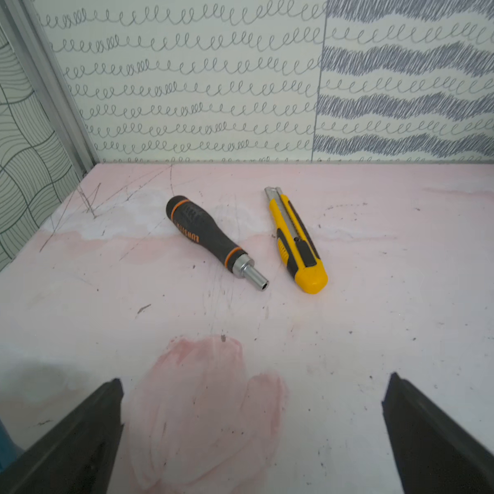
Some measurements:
Measured from the camera, the yellow utility knife is 288 millimetres away.
The width across the yellow utility knife works out to 35 millimetres.
